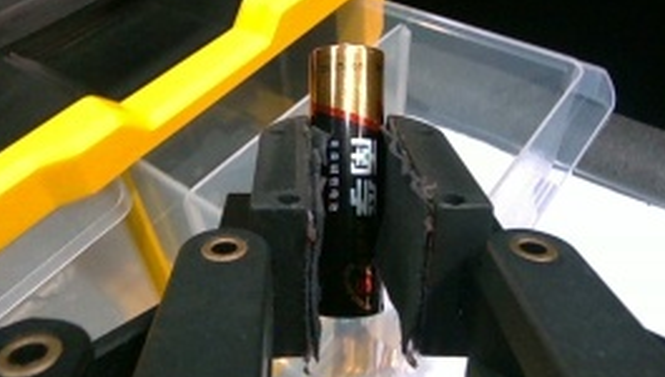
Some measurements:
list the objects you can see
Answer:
Battery, black gripper jaws, clear plastic bins, yellow frame
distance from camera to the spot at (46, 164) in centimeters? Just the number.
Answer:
13.1
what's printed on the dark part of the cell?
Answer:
Pale vertical characters
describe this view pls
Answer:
A black gripper has a black and gold battery standing between its jaws, with clear plastic bins and a yellow frame behind it.
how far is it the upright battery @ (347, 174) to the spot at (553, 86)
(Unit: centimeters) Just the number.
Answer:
12.3
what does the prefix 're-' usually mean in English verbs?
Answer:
It usually means again or back, as in redo or return.
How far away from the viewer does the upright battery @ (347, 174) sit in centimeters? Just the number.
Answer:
9.8
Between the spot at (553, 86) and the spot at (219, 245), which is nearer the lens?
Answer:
spot at (219, 245)
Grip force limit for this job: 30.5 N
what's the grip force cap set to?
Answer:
30.5 N
